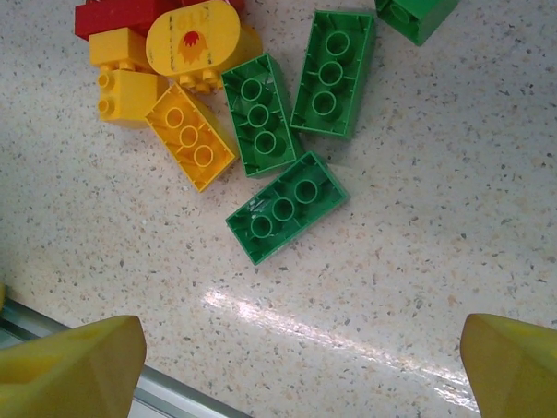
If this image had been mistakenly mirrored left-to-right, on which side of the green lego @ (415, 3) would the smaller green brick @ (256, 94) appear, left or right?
Right.

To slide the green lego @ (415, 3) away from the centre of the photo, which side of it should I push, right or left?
Left.

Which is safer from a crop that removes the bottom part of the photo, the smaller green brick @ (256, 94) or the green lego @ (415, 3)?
The green lego.

